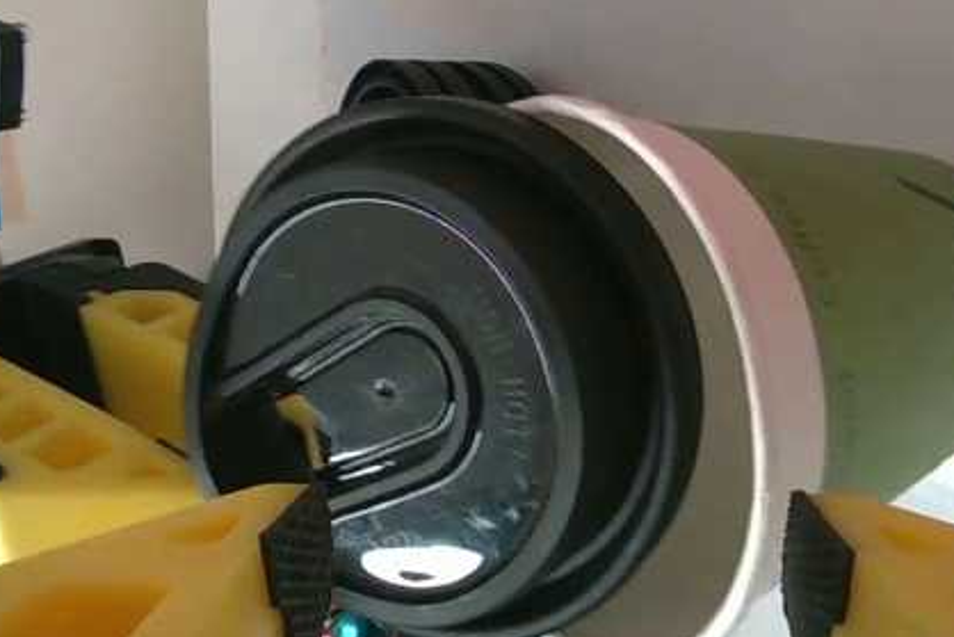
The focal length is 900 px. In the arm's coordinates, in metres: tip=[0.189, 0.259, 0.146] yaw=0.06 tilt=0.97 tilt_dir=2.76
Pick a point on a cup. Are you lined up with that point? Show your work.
Cup: at (850, 279)
Spot straight below the gripper: (788, 453)
Gap right in the image ≈ -0.005 m (as if seen from straight overhead; perspective puts the point's pixel right of the landing spot)
Gap up in the image ≈ 0.020 m
Image right, in the arm's axes = (cos(yaw), sin(yaw)) = (cos(0.06), sin(0.06)) = (0.998, 0.060)
Image up, in the arm's axes = (-sin(yaw), cos(yaw)) = (-0.060, 0.998)
Move = gap right * image right + gap up * image up = -0.005 * (0.998, 0.060) + 0.020 * (-0.060, 0.998) = (-0.006, 0.020) m
New position = tip + move = (0.189, 0.259) + (-0.006, 0.020) = (0.183, 0.279) m
Length of the move = sqrt((-0.006)^2 + 0.020^2) = 0.021 m
Lined up (within 0.02 m)? 0.021 >= 0.02, so no
